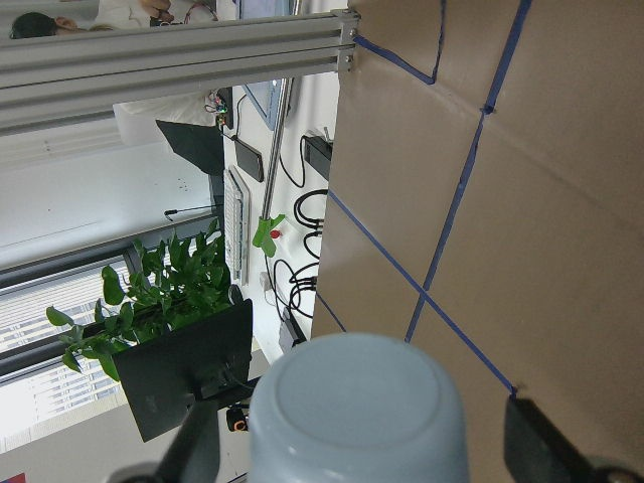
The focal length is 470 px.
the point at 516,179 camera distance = 42 cm
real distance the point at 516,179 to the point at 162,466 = 39 cm
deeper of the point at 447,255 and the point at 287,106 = the point at 287,106
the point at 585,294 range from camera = 39 cm
